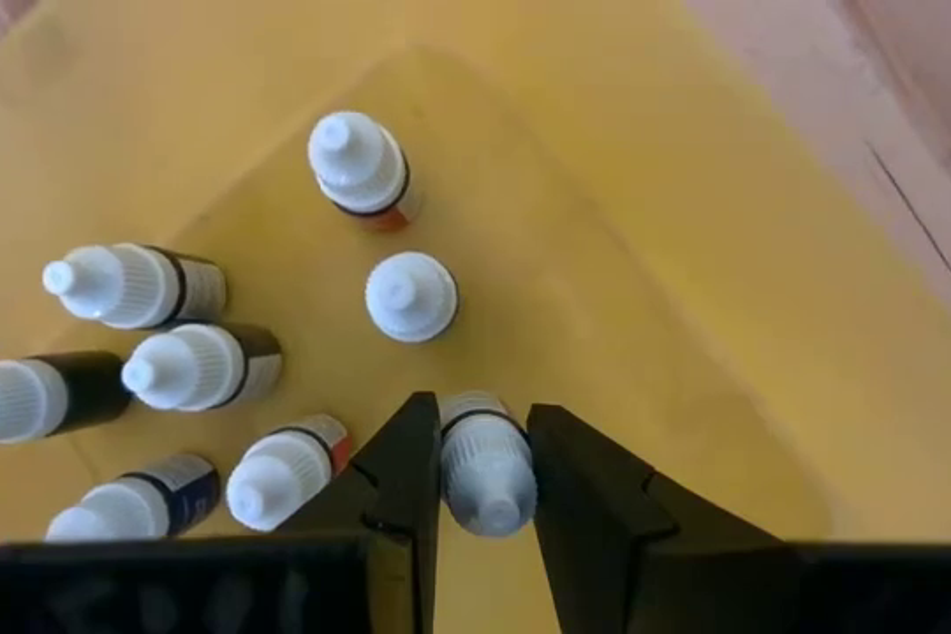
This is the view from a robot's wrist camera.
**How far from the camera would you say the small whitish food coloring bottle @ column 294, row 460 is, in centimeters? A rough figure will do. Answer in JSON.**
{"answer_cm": 11}

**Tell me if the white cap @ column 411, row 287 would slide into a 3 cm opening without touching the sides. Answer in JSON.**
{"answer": true}

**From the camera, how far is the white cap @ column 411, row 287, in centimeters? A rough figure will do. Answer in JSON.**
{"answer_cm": 10}

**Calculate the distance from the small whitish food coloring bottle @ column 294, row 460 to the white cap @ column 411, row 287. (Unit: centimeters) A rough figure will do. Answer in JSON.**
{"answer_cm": 4}

